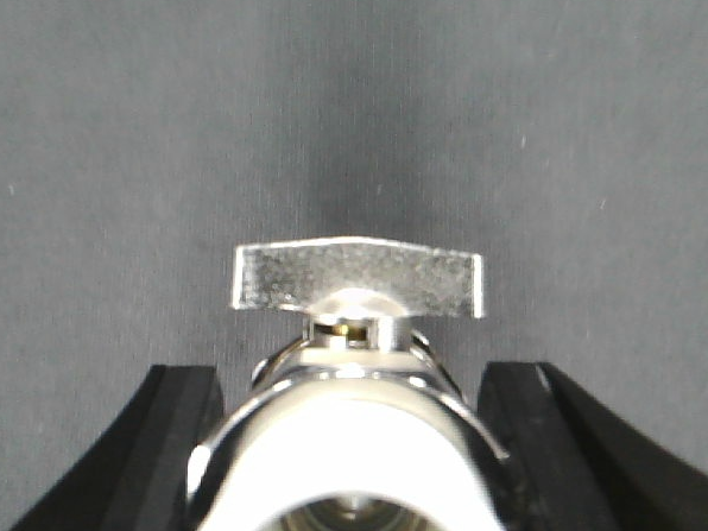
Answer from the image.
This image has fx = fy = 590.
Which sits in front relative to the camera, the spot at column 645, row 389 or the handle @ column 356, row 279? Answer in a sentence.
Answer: Of the spot at column 645, row 389 and the handle @ column 356, row 279, the lower depth value goes to the handle @ column 356, row 279.
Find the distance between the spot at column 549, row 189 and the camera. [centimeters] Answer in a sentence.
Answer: The spot at column 549, row 189 appears at a camera distance of 28 centimeters.
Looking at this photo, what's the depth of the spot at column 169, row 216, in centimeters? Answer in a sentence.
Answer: Looking through the camera, the spot at column 169, row 216 is about 28 centimeters away.
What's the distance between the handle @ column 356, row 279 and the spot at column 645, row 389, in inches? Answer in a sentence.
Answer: The handle @ column 356, row 279 and the spot at column 645, row 389 are 8 inches apart.
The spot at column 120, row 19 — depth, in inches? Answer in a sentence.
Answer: The spot at column 120, row 19 sits 12 inches from the camera.
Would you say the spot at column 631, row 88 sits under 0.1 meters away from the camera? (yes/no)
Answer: No
